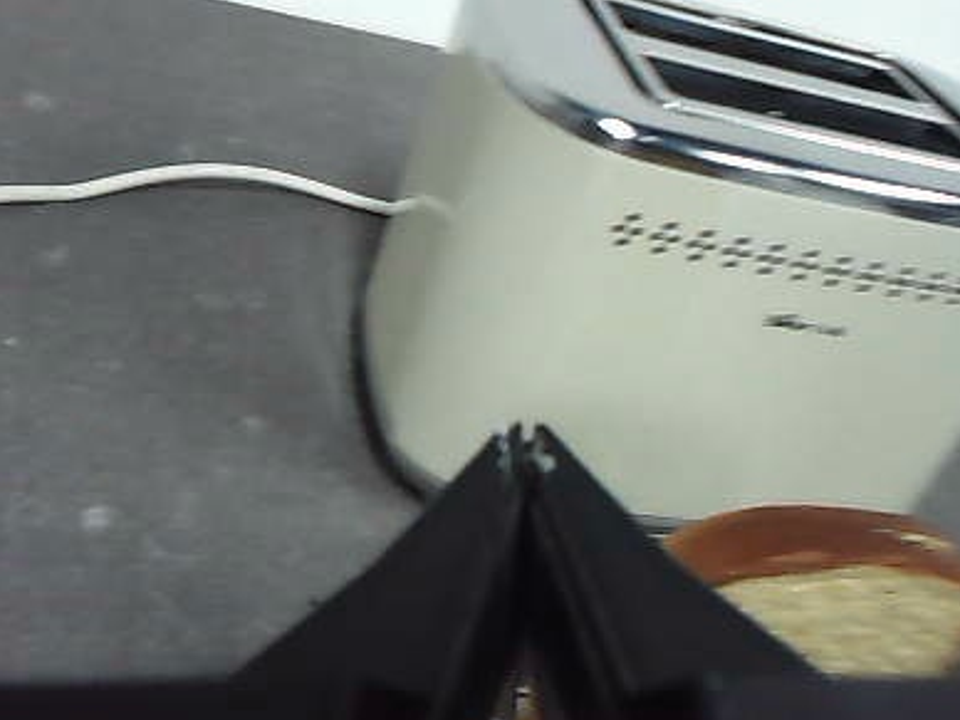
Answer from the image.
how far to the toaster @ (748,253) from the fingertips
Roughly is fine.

About 25 centimetres straight-line.

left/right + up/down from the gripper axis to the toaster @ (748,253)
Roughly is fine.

Go 7 centimetres right and 6 centimetres down.

